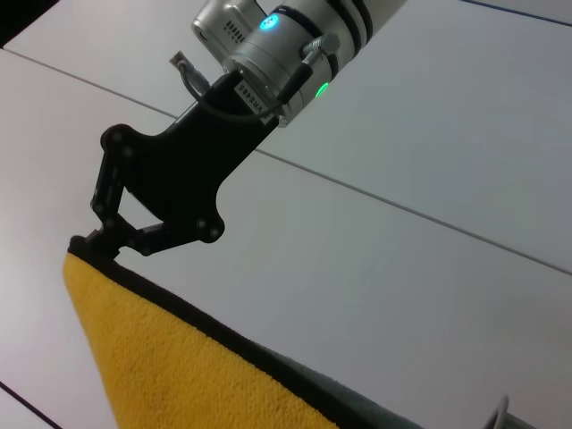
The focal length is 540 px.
camera depth of pixel x=536, y=168 (metres): 0.59
pixel x=460, y=99 distance to camera (metres): 0.65
more distant of pixel x=472, y=264 / pixel x=482, y=22: pixel x=482, y=22
